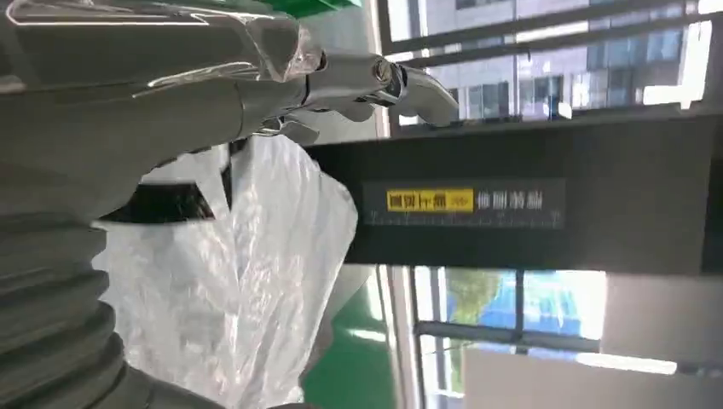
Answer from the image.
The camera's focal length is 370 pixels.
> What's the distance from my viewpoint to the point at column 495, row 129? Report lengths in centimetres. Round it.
~34 cm
